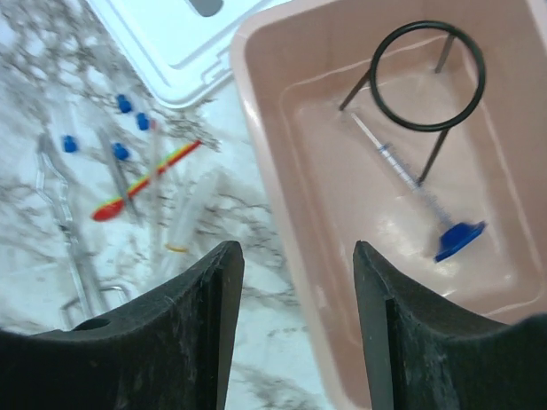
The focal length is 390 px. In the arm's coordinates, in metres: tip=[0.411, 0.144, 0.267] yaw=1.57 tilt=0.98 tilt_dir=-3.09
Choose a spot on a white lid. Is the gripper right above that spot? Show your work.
White lid: pixel (174, 41)
Where the gripper would land: (326, 243)
Gap right in the image ≈ -0.163 m
Gap up in the image ≈ 0.217 m
Image right, in the arm's axes = (cos(yaw), sin(yaw)) = (cos(1.57), sin(1.57)) = (0.001, 1.000)
Image up, in the arm's axes = (-sin(yaw), cos(yaw)) = (-1.000, 0.001)
Move = gap right × image right + gap up × image up = -0.163 × (0.001, 1.000) + 0.217 × (-1.000, 0.001) = (-0.217, -0.163) m
New position = tip + move = (0.411, 0.144) + (-0.217, -0.163) = (0.194, -0.019) m
Length of the move = √((-0.217)² + (-0.163)²) = 0.271 m
Lined up (within 0.02 m)? 0.271 ≥ 0.02, so no
